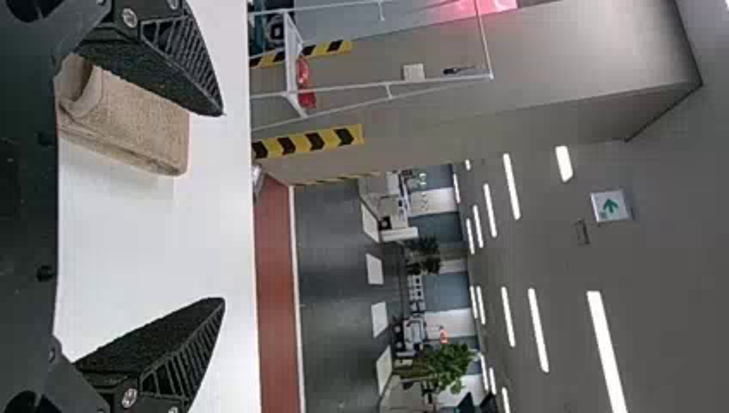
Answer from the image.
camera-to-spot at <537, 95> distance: 2.16 meters
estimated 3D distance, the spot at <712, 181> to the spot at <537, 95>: 1.06 meters
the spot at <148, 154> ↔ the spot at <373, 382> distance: 6.19 meters
